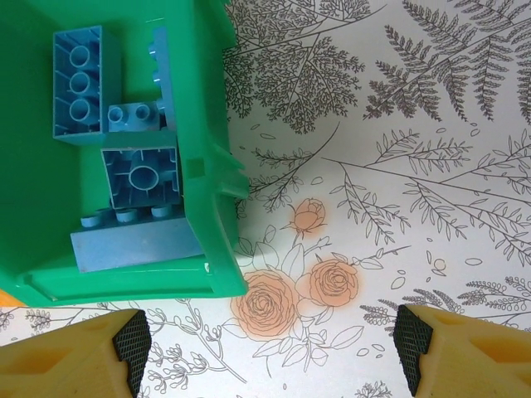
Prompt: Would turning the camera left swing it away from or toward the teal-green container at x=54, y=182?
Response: toward

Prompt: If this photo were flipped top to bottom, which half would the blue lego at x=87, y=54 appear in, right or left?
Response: left

